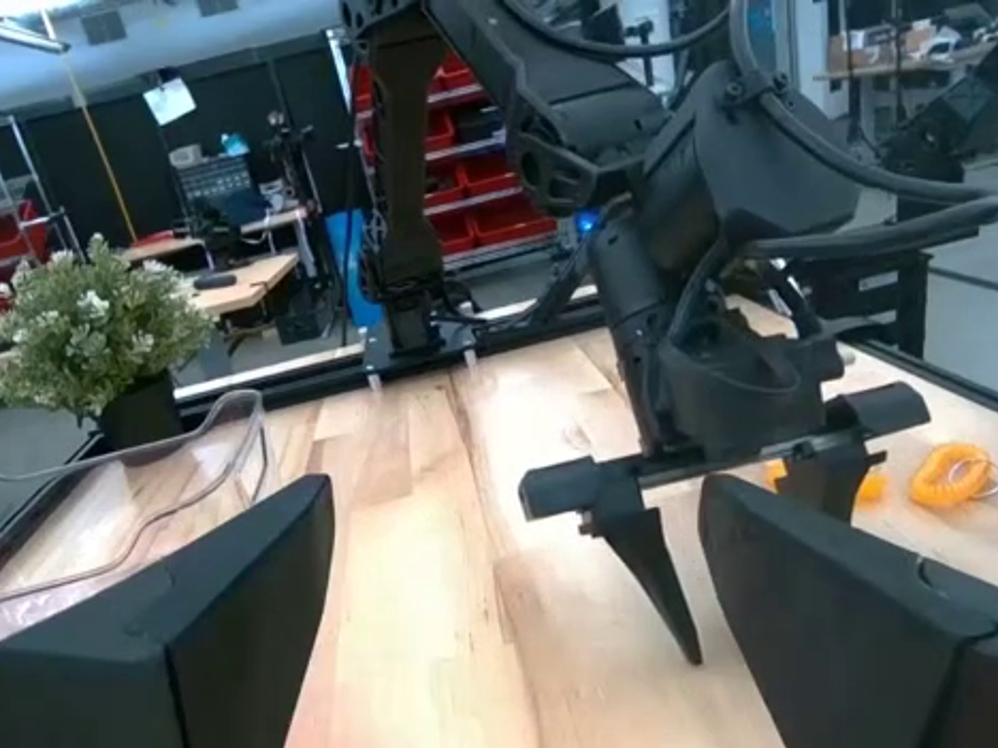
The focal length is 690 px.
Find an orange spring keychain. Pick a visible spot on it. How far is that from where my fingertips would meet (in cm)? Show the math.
Where the fingertips would meet: at (524, 511), depth ~ 11.0 cm
Orange spring keychain: at (954, 476), depth ~ 38.3 cm
Ahead = object depth - fingertip depth = 38.3 - 11.0 = 27.3 cm
Right of the fingertips ~ 26.7 cm
Down from the fingertips ~ 2.9 cm
Straight-line distance = sqrt(ahead**2 + right**2 + down**2) = sqrt(27.3**2 + 26.7**2 + 2.9**2) = 38.3 cm
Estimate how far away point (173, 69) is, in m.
3.506
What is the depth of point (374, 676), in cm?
34.8
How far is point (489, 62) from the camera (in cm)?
36.9
